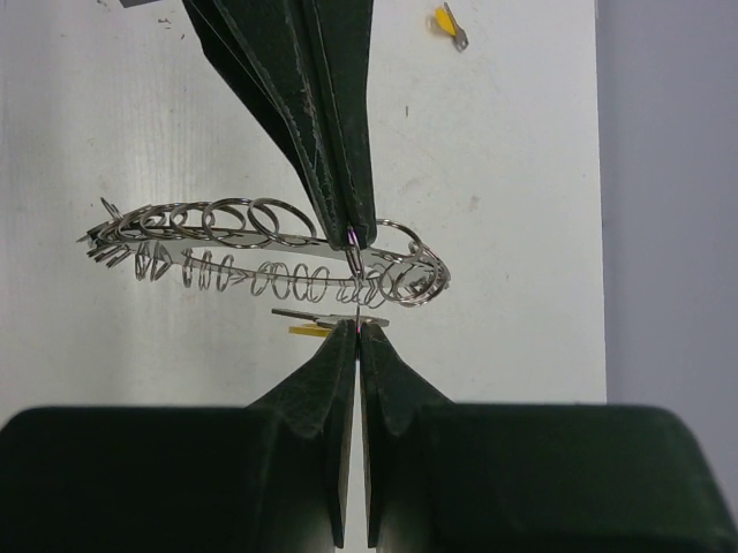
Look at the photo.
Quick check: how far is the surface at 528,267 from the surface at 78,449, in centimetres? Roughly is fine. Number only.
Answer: 58
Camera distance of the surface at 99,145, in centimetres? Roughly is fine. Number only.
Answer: 33
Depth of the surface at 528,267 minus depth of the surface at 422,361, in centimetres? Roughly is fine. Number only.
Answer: 9
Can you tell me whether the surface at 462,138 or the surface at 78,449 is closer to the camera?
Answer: surface at 78,449
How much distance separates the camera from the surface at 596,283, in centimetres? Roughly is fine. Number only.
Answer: 64
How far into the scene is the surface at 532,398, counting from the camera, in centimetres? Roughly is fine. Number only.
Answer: 56
